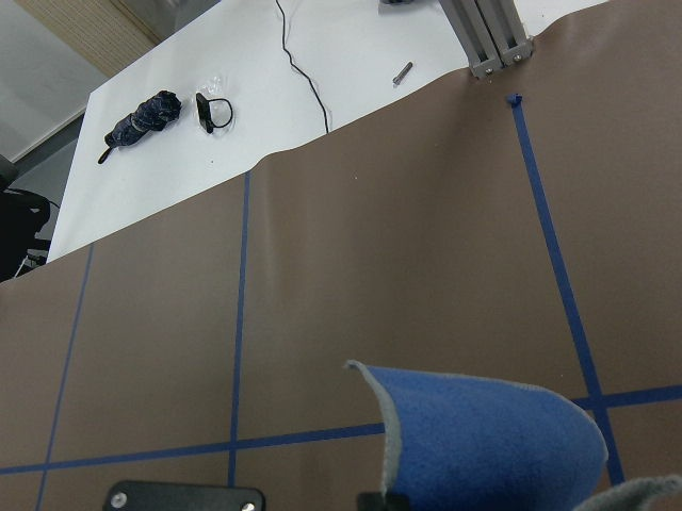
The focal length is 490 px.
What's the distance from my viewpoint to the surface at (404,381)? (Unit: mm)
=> 185
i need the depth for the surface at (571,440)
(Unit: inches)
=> 8.0
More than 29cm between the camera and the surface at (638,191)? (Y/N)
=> Y.
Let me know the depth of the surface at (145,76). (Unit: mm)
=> 1340
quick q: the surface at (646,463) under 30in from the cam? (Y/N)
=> Y.
